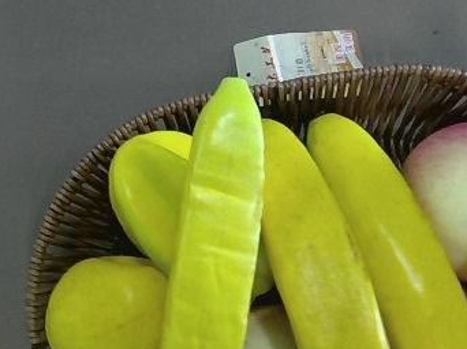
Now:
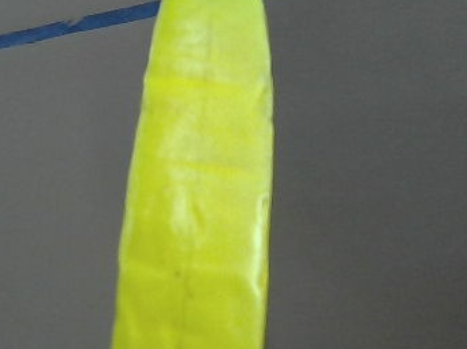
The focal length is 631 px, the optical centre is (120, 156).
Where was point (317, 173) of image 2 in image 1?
out of view
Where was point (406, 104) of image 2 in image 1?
out of view
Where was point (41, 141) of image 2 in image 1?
out of view
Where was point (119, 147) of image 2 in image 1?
out of view
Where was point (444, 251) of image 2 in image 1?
out of view
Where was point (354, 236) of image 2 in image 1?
out of view
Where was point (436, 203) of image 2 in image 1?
out of view
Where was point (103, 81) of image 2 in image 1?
out of view
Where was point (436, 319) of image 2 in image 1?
out of view
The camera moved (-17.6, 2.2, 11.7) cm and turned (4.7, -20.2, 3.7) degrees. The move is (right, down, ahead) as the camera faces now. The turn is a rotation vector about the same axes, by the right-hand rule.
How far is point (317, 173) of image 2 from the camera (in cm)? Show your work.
In image 1: out of view, so can't triangulate
Estimated depth ≈ 33.8 cm
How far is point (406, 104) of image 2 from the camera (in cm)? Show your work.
In image 1: out of view, so can't triangulate
Estimated depth ≈ 32.4 cm
